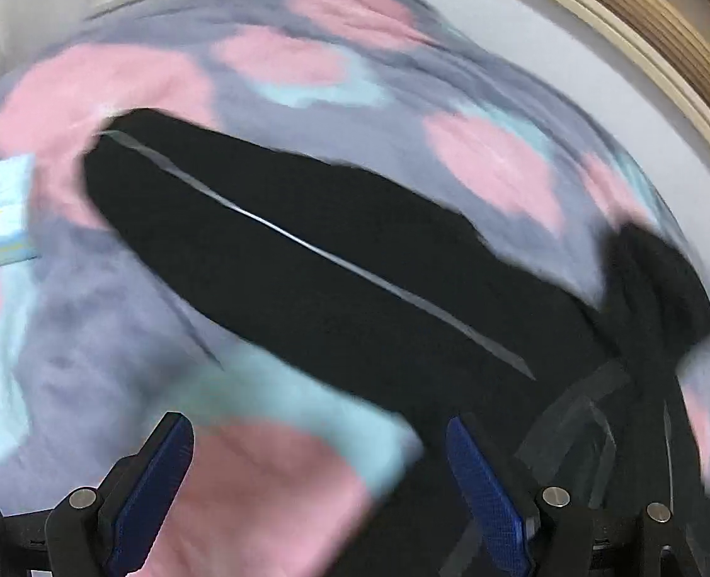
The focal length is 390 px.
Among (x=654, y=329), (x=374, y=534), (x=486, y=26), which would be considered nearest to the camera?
(x=374, y=534)

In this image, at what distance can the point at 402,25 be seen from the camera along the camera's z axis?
2.009 ft

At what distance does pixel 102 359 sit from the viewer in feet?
0.733

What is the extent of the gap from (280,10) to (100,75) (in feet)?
1.101

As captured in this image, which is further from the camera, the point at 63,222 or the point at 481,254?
the point at 481,254

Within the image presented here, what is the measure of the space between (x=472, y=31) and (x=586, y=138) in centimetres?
36.9

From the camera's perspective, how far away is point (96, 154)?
297 mm

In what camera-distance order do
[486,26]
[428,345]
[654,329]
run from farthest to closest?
[486,26] → [654,329] → [428,345]

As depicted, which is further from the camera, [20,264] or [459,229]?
[459,229]

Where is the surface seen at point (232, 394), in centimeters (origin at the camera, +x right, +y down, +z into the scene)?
(-8.3, 7.2, 24.7)

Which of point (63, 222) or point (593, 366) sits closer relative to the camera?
point (63, 222)

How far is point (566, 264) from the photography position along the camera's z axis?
473mm

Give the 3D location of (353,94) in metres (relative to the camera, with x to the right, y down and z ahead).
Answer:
(0.002, -0.252, 0.459)

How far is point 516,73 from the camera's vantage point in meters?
0.638

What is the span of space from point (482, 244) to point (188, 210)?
282mm

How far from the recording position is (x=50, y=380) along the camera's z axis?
202mm

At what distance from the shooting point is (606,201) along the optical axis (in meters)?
0.581

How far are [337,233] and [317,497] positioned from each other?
0.690 ft

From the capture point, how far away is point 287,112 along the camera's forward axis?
40.8 centimetres

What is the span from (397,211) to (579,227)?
339mm

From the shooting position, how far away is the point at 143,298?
0.836 feet

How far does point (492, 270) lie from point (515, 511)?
0.327m

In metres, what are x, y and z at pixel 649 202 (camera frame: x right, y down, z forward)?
(0.630, -0.186, 0.632)
